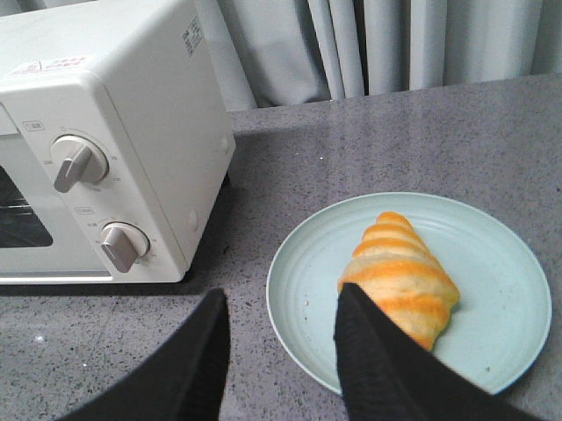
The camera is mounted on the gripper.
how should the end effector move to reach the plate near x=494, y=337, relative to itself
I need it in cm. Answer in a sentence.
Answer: In the tool frame, the plate is offset from the fingertips by 14.6 cm to the right, 12.1 cm down and 14.5 cm forward.
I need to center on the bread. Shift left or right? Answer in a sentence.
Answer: Relative to my fingers, the bread is on my right.
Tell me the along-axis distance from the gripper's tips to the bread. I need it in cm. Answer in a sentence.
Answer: The fingertips would come level with the bread after a forward move of 16.2 cm.
